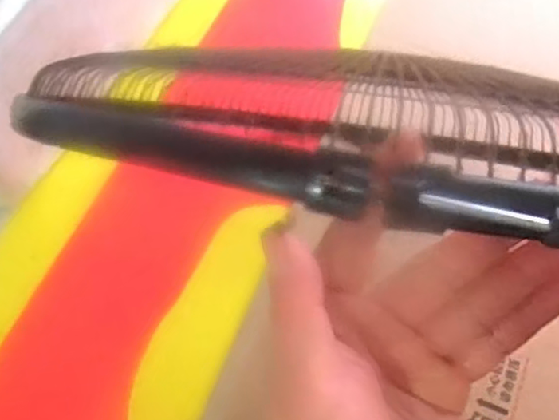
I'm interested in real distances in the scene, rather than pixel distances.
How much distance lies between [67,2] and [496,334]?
1.451ft

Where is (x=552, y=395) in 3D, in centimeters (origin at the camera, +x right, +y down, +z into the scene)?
(26.8, 18.6, 62.8)

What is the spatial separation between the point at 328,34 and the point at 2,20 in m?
0.442

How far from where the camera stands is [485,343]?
0.233 meters

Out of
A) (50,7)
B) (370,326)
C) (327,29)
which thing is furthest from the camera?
(327,29)

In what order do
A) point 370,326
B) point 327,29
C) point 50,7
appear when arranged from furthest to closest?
1. point 327,29
2. point 50,7
3. point 370,326

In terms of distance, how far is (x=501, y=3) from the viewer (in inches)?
32.23

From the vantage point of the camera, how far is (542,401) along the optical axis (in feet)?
2.057

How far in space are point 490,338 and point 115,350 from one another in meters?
0.475

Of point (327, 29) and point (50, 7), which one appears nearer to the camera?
point (50, 7)

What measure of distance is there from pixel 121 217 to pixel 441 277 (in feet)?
1.520

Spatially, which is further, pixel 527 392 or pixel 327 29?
pixel 327 29

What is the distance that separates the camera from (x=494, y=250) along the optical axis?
8.96 inches

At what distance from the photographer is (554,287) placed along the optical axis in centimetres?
22.7

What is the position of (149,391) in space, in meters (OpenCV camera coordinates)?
(-0.127, 0.177, 0.578)

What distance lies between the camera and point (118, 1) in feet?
1.978

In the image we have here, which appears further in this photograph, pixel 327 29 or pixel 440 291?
pixel 327 29

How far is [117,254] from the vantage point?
24.88 inches

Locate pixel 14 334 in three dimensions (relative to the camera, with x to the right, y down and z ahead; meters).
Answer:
(-0.263, 0.124, 0.580)

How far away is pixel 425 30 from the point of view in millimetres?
788

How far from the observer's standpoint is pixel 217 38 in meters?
0.784

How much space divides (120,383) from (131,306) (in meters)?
0.081

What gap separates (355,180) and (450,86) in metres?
0.211
